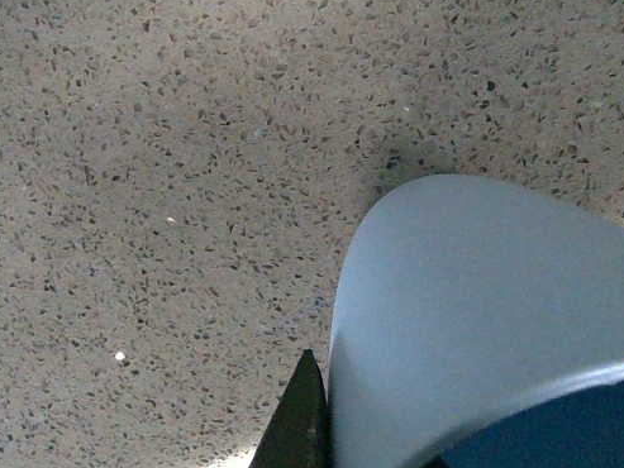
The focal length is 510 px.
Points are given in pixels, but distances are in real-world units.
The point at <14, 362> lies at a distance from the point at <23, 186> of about 7.1 cm.
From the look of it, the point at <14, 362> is 18.9 cm from the camera.
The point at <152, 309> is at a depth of 18.0 cm.
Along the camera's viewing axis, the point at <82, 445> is 19.3 cm out.
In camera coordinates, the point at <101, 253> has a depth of 17.8 cm.
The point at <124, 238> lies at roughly 17.6 cm from the camera.
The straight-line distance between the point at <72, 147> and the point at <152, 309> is 6.4 cm.
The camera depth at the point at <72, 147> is 17.2 cm.
